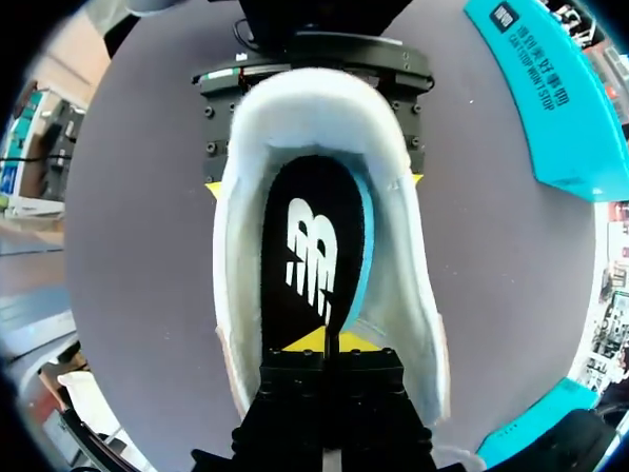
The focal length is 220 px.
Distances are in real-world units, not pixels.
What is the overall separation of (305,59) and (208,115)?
0.188 ft

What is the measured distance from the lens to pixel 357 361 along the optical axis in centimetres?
7.6

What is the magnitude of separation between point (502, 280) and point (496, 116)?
188mm

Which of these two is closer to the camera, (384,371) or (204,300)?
(384,371)

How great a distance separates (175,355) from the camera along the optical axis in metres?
0.161

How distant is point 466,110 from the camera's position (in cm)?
16.3

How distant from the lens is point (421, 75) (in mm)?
86

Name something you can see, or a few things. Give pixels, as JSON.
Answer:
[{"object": "black insole", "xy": [309, 251]}]

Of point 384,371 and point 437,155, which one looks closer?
point 384,371

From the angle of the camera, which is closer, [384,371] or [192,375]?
[384,371]

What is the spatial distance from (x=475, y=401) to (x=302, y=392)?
0.887 ft

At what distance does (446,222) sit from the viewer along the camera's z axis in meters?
0.162

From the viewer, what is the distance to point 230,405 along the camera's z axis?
0.160 m

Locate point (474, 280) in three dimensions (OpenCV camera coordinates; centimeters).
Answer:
(14.6, 4.0, 16.3)

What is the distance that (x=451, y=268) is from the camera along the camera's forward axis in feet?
0.533

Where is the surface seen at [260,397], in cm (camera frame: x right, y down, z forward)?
(-2.1, 5.7, 6.2)

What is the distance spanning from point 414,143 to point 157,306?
23.8cm

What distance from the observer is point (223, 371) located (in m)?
0.161
